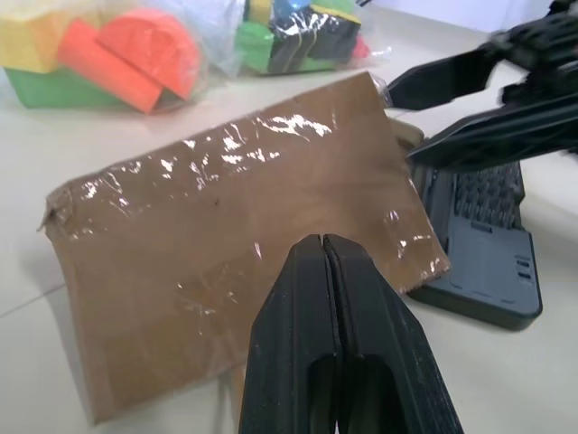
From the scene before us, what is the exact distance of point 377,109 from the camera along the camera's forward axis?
205 millimetres

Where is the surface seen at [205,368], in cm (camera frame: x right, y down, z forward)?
(-3.9, 7.1, 16.7)

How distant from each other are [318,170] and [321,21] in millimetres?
323

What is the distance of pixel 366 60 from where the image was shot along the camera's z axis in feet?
1.679

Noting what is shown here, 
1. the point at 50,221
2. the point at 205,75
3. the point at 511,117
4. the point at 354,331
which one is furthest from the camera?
the point at 205,75

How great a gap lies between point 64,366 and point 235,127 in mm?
150

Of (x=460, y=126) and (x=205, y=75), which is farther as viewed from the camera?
(x=205, y=75)

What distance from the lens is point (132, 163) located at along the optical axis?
0.184 m

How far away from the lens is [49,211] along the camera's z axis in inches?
7.25

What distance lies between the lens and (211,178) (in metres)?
0.187

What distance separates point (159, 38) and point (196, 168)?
0.707 feet

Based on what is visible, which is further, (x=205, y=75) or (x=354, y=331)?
(x=205, y=75)

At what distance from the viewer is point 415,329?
6.4cm

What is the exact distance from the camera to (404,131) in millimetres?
337

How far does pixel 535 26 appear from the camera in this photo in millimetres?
182

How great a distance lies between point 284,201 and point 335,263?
11.8 centimetres

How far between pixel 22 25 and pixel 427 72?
1.181ft

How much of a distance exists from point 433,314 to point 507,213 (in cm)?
10.3

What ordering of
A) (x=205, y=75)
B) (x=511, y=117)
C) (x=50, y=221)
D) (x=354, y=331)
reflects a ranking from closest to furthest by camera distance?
1. (x=354, y=331)
2. (x=511, y=117)
3. (x=50, y=221)
4. (x=205, y=75)

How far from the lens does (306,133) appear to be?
0.197m

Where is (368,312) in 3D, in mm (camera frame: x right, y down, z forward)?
(14, 17, 63)

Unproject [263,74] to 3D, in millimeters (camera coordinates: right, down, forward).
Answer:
(-32, -189, 468)
